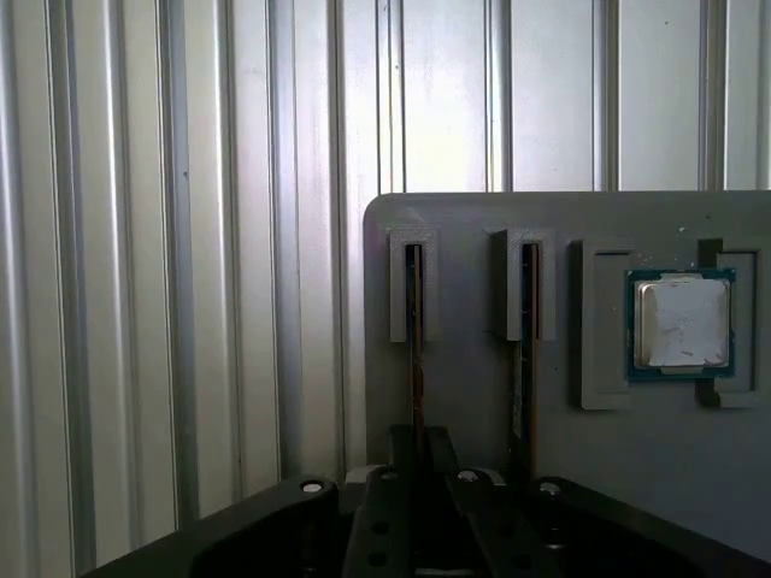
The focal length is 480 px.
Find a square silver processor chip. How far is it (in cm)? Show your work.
Pixel: (681, 307)
Edges: (681, 273), (681, 371)
Span in the image = 371 - 273 = 98 px
Physical span ≈ 3.3 cm
Depth = focal length * physical span / span in the image = 480 * 3.3 / 98 = 16.2 cm
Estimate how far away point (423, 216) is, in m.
0.17
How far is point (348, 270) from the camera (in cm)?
17.4
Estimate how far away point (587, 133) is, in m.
0.17
